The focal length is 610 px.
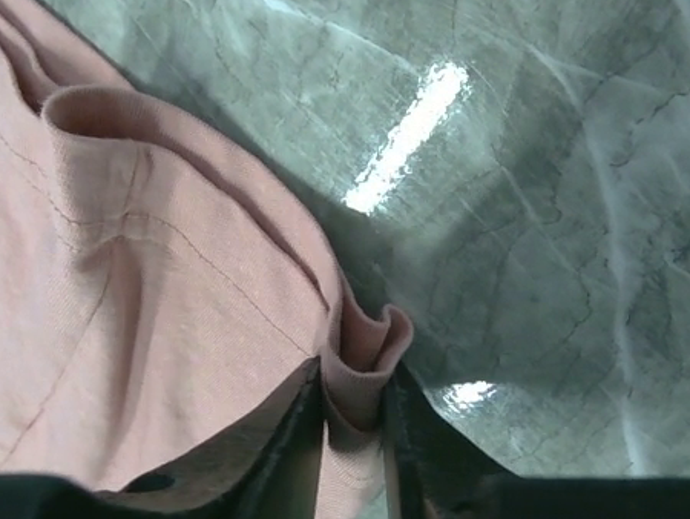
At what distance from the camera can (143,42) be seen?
14.0 cm

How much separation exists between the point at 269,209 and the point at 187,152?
0.075 ft

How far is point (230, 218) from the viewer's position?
14.5cm

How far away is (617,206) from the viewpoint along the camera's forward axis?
107 millimetres

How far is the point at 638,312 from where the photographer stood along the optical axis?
11.3 centimetres

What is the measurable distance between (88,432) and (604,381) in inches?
6.33

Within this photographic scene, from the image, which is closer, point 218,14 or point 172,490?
point 172,490

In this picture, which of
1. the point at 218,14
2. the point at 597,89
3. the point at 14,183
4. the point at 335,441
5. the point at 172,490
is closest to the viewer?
the point at 172,490

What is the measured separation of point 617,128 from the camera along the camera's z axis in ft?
0.334

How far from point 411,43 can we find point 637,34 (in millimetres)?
38

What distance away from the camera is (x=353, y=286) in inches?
5.61

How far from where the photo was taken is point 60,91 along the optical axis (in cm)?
13.6

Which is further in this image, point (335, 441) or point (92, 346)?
point (92, 346)

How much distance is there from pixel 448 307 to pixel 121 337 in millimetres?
95

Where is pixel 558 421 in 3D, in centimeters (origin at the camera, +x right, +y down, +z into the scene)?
(4.9, 3.7, 13.3)

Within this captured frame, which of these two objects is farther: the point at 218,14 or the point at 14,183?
the point at 14,183

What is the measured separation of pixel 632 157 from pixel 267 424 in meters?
0.077

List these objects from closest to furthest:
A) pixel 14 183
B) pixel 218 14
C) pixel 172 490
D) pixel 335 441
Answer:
pixel 172 490
pixel 218 14
pixel 335 441
pixel 14 183

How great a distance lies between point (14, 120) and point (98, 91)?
0.037 metres

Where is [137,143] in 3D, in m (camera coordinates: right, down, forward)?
(-0.047, -0.026, 0.142)

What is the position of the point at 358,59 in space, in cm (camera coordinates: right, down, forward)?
(0.3, -3.8, 11.8)

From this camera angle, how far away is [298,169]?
0.444 ft

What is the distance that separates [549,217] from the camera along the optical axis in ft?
0.373
